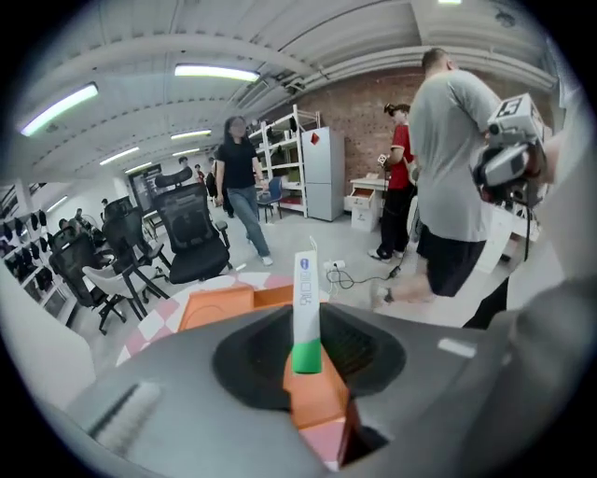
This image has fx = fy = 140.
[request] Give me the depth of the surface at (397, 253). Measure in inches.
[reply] Approx. 55.8 in.
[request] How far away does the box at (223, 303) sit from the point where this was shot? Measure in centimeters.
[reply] Approx. 23.3 cm.
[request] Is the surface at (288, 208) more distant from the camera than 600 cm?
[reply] No.
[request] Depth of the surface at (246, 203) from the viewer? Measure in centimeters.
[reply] Approx. 141.9 cm.
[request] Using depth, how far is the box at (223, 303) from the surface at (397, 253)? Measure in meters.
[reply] Approx. 1.733 m.
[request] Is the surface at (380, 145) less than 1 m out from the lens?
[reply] No.
